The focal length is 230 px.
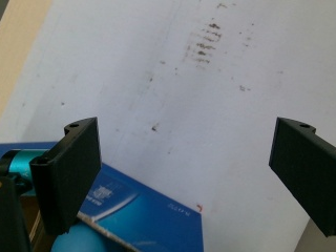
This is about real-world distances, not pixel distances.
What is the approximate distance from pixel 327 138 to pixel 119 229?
0.302 metres

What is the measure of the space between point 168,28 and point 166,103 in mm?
114

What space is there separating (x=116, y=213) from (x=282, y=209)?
241mm

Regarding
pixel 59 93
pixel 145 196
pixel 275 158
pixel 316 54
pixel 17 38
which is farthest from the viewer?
pixel 17 38

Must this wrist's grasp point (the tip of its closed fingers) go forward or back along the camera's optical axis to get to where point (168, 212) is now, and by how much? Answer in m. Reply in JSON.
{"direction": "forward", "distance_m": 0.169}

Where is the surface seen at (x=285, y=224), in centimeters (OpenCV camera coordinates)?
(16.6, 14.0, 32.4)

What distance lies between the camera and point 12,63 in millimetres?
386

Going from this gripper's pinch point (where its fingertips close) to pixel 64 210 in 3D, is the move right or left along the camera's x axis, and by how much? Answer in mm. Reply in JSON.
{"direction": "left", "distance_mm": 43}

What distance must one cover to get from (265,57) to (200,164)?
18.3cm

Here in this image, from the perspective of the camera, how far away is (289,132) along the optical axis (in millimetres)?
96

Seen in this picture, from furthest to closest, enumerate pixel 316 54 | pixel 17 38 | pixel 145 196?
1. pixel 17 38
2. pixel 316 54
3. pixel 145 196

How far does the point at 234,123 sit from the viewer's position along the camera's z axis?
1.094ft

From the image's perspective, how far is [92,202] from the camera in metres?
0.221

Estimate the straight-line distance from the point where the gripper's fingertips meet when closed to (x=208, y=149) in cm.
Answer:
23.1

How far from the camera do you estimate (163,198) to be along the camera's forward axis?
1.056ft

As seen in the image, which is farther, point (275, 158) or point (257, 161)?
point (257, 161)

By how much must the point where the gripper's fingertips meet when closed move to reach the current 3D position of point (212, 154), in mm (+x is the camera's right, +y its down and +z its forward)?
(56, 36, 223)

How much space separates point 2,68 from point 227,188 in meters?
0.425

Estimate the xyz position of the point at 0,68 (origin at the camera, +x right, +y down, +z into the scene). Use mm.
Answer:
(-293, -100, 389)

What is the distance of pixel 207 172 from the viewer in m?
0.336

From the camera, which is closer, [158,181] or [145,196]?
[145,196]

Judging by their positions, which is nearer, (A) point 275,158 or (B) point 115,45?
(A) point 275,158

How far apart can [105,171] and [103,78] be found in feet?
0.473

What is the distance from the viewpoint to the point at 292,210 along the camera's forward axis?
0.323m

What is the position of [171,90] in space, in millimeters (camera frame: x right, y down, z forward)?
(5, -53, 343)

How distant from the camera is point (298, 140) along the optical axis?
0.090 m

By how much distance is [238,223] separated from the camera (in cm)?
33.0
